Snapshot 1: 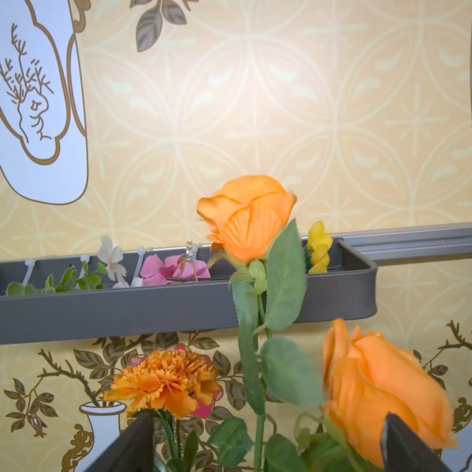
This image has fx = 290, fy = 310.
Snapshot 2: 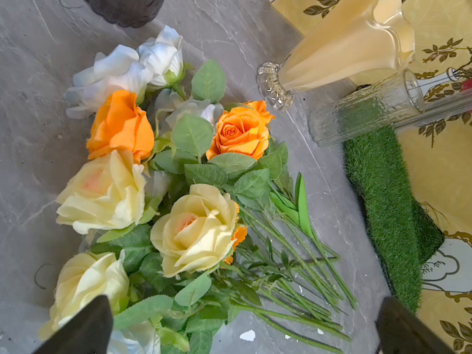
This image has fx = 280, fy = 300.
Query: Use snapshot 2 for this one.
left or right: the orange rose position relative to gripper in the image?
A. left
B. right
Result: A. left
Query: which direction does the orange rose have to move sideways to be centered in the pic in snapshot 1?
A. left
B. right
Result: A. left
